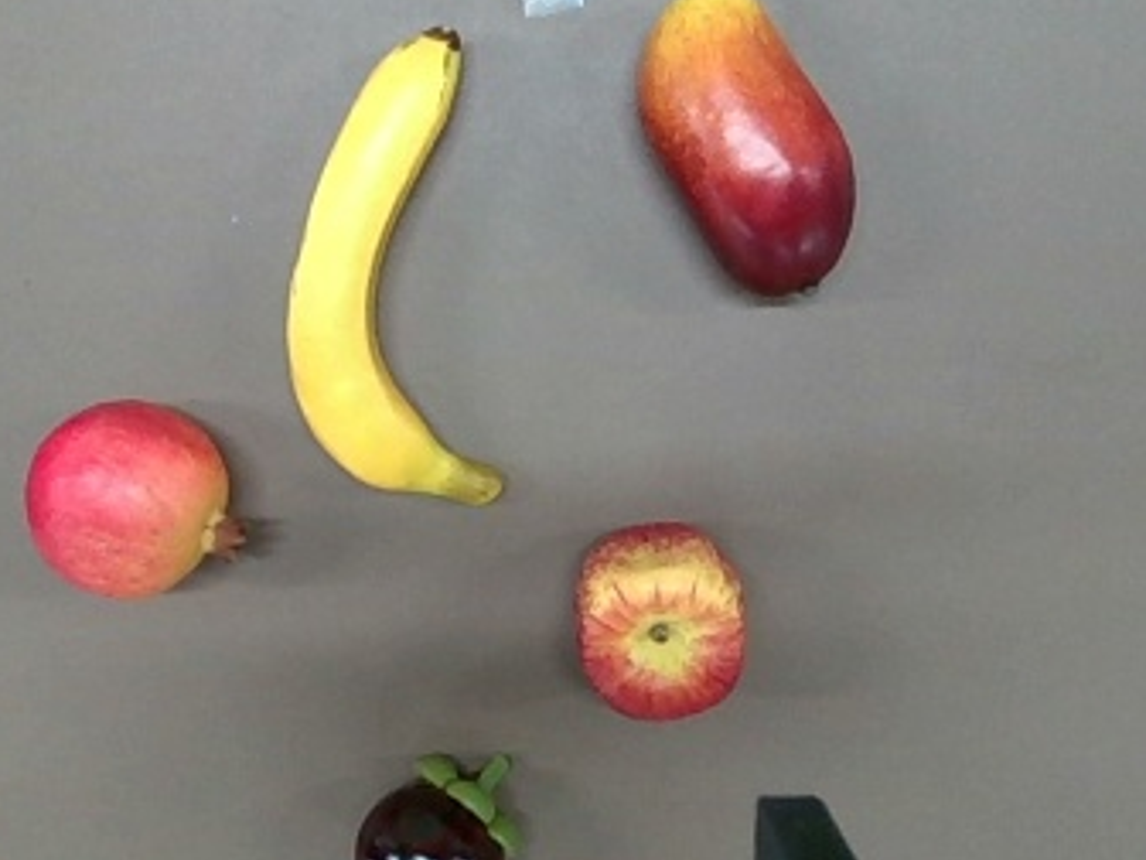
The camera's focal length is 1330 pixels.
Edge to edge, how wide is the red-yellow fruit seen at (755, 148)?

0.061 metres

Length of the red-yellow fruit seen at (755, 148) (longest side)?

0.116 metres

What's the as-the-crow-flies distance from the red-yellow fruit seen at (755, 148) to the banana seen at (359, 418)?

0.181 metres

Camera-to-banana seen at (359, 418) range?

0.519 metres

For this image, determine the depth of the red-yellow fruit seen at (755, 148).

0.477 metres

